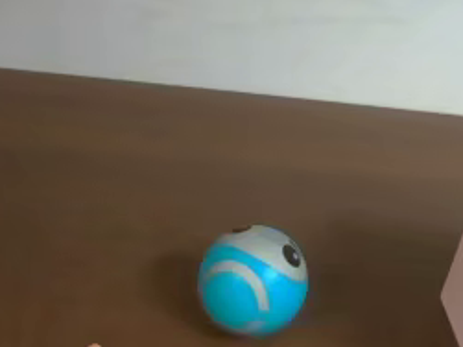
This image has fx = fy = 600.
(1) How wide must the gripper open to fit around the blue-striped ball? Tell me briefly.
Solution: That'd be about 2.2 inches.
(2) I want to know how far the blue-striped ball is from the camera. Tell me briefly.
Solution: It's about 11.7 inches away.
